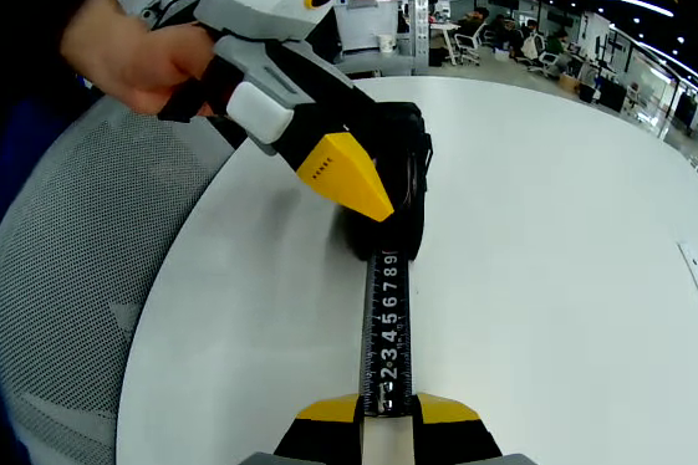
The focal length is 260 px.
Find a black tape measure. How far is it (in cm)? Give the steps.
Pixel: (386, 327)
Edges: (363, 333), (409, 333)
Span in pixels = 409 - 363 = 46 px
Real span ~ 2.3 cm
Depth = focal length * real span / span in pixels = 260 * 2.3 / 46 = 13.0 cm
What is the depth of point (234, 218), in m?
0.216
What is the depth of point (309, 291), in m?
0.167
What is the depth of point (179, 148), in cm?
23.1
